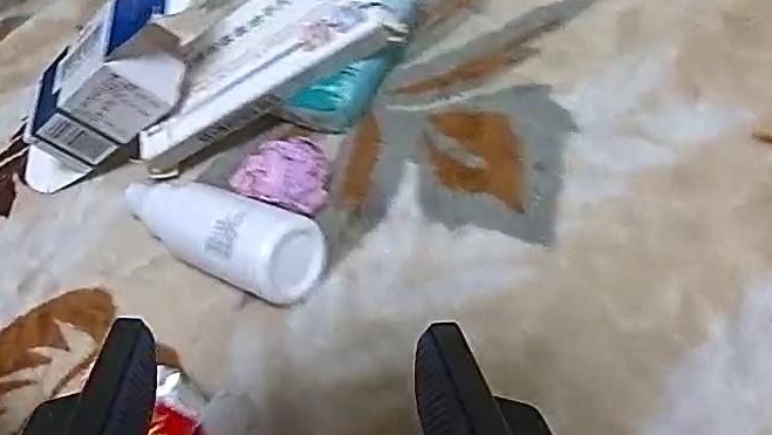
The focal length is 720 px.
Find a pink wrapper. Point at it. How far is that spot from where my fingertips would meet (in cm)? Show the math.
Where the fingertips would meet: pixel (288, 347), depth ≈ 12.9 cm
Pink wrapper: pixel (282, 175), depth ≈ 24.5 cm
Ahead = object depth − fingertip depth = 24.5 − 12.9 = 11.6 cm
Right of the fingertips ≈ -0.1 cm
Down from the fingertips ≈ -2.7 cm
Straight-line distance = √(ahead² + right² + down²) = √(11.6² + (-0.1)² + (-2.7)²) = 11.9 cm
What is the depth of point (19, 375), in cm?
27.1
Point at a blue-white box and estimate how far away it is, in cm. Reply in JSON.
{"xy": [108, 70], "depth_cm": 26.5}
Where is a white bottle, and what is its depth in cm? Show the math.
Location: (231, 236)
Edge pixels: (207, 275), (241, 195)
Apparent size = √((241 − 207)² + (275 − 195)²) = 87 px
Actual size ≈ 2.9 cm
Depth = focal length × actual size ÷ apparent size = 720 × 2.9 ÷ 87 = 24.0 cm
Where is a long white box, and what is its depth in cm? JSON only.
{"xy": [282, 41], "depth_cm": 27.2}
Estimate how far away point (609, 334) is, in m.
0.17
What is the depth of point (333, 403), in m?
0.20
